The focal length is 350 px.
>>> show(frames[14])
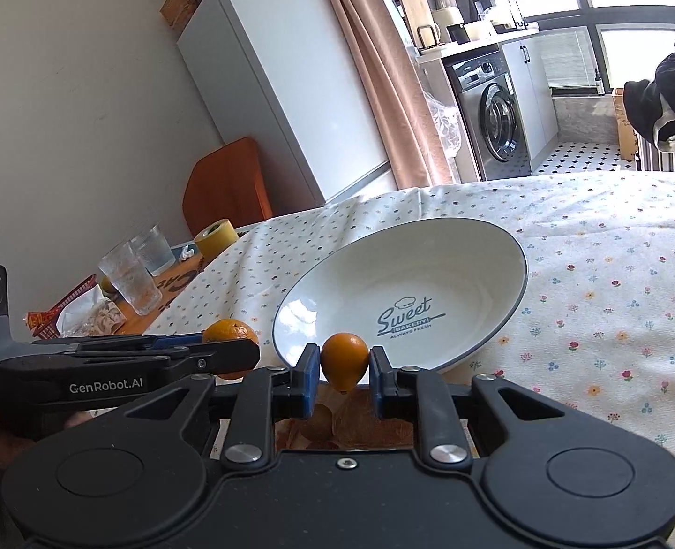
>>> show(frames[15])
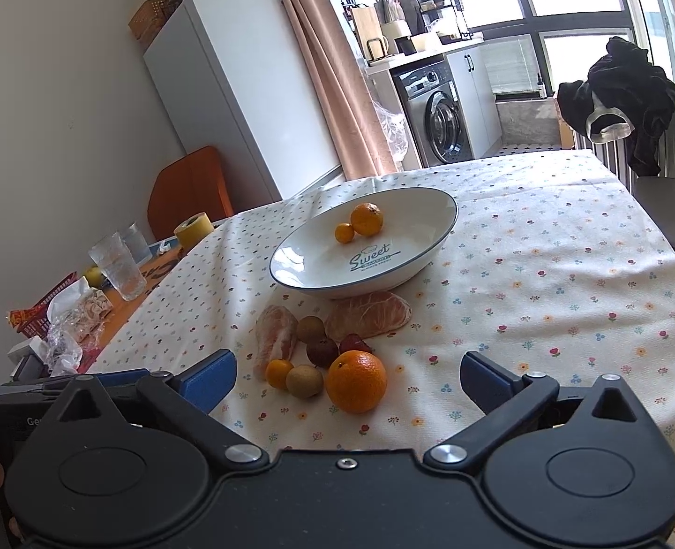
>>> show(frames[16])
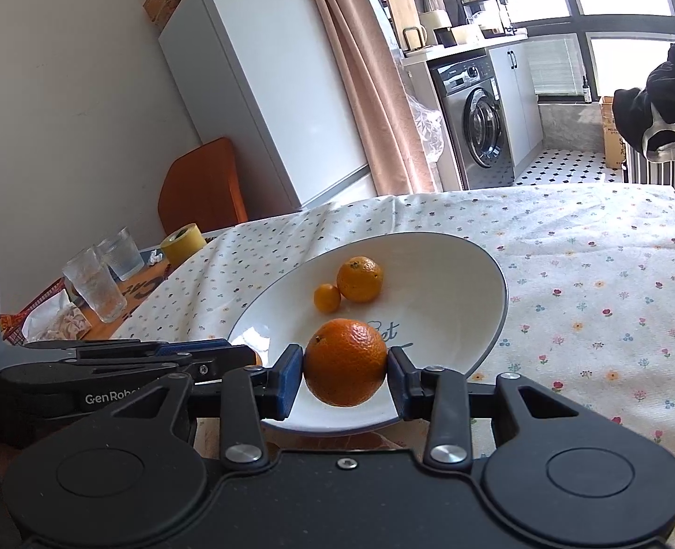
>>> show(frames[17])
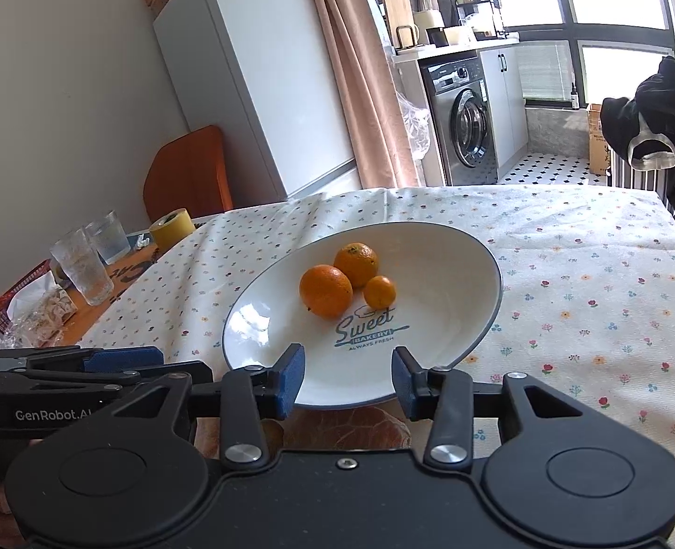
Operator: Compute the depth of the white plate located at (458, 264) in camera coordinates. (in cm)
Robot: Roughly 26.2 cm.
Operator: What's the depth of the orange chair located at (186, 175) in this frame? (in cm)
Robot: Somewhere near 113.8 cm.
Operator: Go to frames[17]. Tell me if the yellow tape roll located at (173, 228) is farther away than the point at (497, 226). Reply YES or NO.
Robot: YES
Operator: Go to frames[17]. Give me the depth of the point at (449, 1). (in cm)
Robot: Around 196.0 cm.
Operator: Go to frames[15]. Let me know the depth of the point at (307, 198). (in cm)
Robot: That's 65.6 cm.
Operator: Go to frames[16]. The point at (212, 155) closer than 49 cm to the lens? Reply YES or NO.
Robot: NO
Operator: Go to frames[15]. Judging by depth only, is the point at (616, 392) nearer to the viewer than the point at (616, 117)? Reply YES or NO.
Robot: YES
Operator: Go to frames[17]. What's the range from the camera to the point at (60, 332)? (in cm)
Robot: I'd say 43.6 cm.
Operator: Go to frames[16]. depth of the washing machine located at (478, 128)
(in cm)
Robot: Close to 157.9 cm.
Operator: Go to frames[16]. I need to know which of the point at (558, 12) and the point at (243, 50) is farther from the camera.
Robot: That's the point at (558, 12).
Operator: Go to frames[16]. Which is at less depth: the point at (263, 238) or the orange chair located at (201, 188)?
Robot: The point at (263, 238) is closer to the camera.
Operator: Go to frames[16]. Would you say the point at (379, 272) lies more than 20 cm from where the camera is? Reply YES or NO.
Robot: YES
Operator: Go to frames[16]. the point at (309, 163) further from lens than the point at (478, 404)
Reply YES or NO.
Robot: YES
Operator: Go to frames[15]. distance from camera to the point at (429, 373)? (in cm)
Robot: That's 23.4 cm.
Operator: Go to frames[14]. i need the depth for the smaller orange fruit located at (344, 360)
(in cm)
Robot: It's 13.0 cm away.
